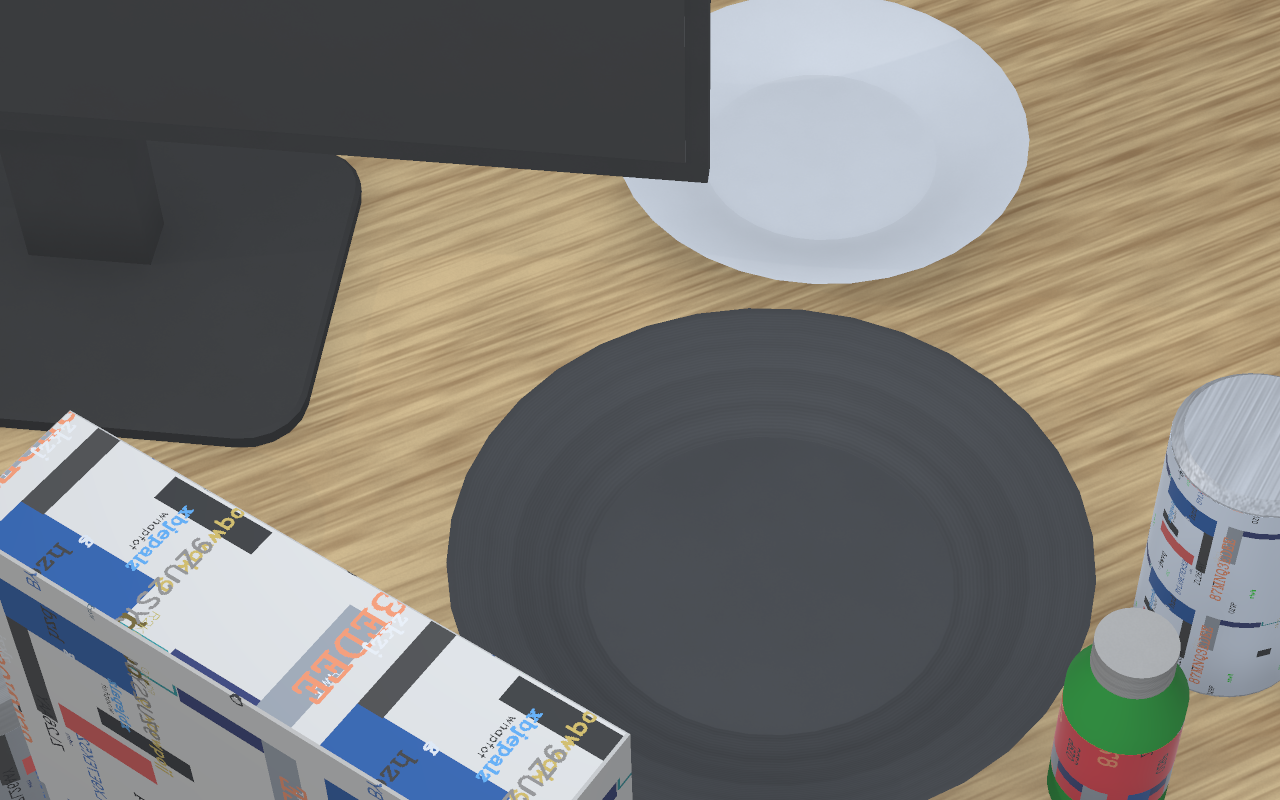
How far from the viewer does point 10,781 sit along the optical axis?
938 millimetres

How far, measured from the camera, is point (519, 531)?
1078 mm

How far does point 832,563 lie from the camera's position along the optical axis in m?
1.078

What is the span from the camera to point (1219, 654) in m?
1.014

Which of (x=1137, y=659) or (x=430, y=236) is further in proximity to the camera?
(x=430, y=236)

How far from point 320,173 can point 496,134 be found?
0.530ft

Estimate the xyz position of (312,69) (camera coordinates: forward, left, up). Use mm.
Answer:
(1063, 129, 130)

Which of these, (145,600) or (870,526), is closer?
(145,600)

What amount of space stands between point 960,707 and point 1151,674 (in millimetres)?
107

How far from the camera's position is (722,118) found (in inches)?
48.89

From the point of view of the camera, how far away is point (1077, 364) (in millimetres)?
1148

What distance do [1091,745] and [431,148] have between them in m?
0.356

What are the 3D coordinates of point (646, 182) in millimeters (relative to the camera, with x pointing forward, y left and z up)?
(1198, -3, 97)

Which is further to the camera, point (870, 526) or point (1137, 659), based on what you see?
point (870, 526)

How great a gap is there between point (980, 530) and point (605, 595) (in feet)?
0.501

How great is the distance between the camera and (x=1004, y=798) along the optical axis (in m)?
1.012

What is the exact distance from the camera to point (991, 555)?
1073 mm

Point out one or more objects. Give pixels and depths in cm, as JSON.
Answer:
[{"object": "plate", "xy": [844, 143], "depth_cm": 123.0}]
